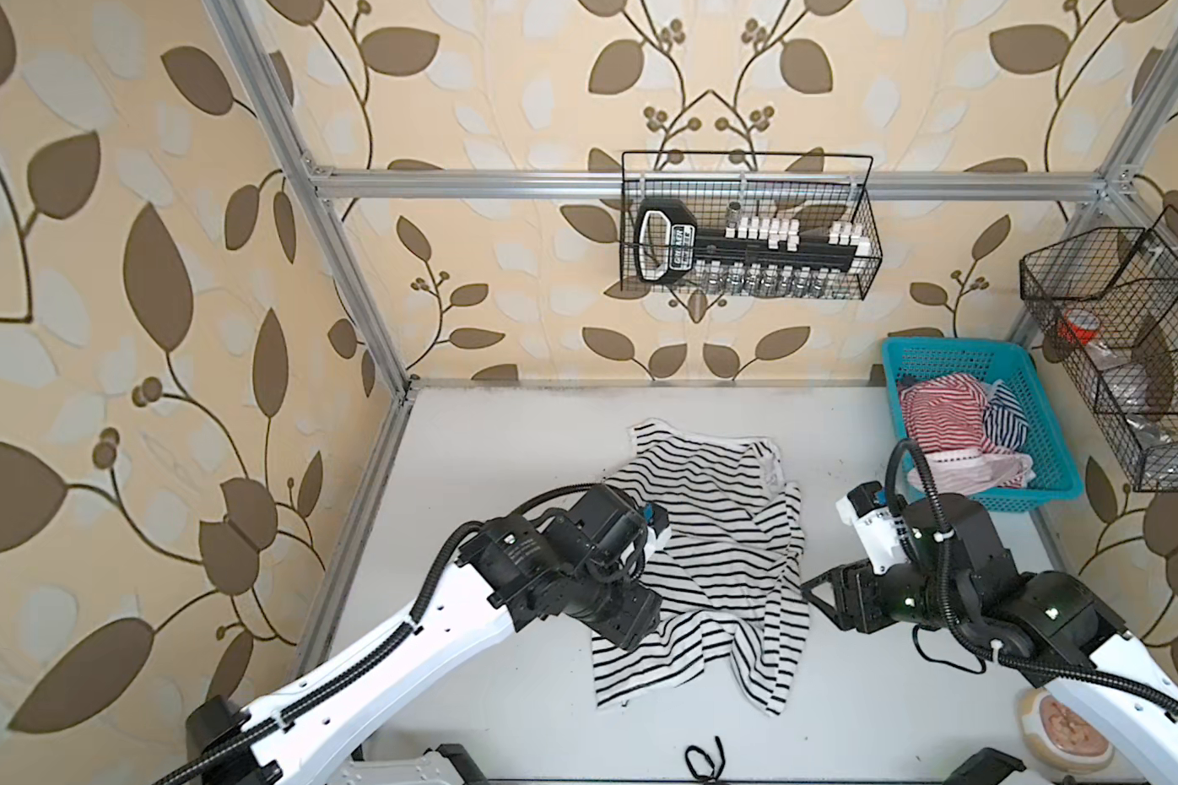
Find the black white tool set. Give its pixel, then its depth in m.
(748, 256), 0.849 m
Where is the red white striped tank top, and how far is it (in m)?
(944, 415), 1.073 m
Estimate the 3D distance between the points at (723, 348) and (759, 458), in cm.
24.6
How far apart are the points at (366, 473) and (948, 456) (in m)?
1.011
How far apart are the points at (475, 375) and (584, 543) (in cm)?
80.1
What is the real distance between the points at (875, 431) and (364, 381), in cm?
94.3
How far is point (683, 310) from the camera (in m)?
1.132
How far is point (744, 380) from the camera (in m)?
1.273
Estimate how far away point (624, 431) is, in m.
1.151
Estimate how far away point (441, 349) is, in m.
1.209
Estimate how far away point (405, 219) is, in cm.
100.1
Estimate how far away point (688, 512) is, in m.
1.041
